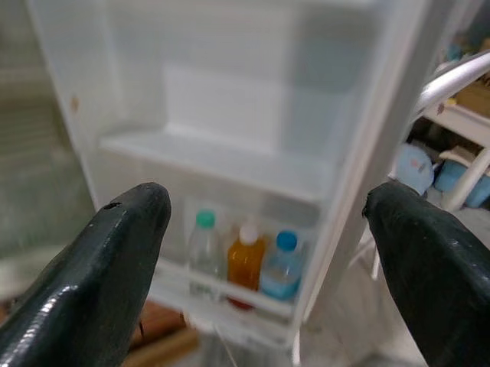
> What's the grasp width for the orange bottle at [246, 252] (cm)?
5.7
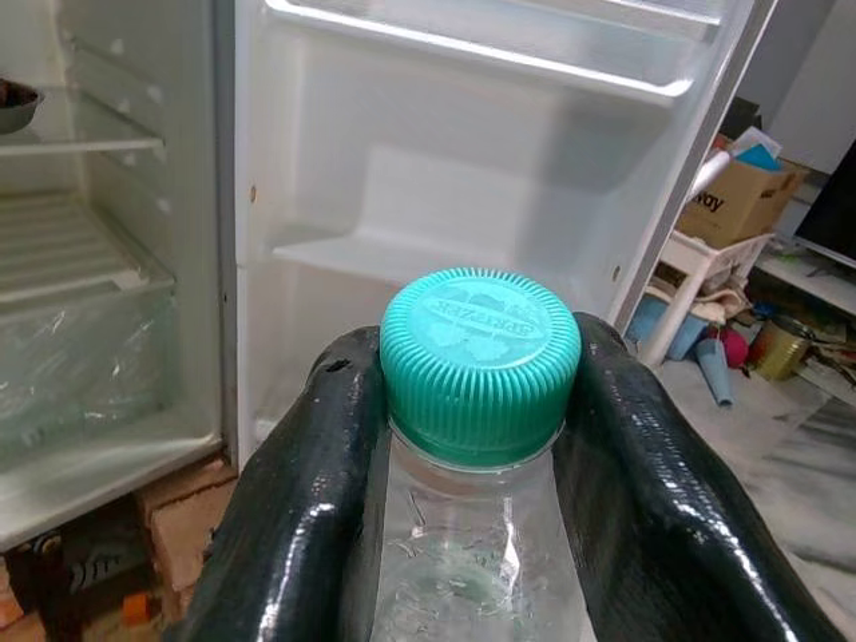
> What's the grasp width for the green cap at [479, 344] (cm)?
2.9
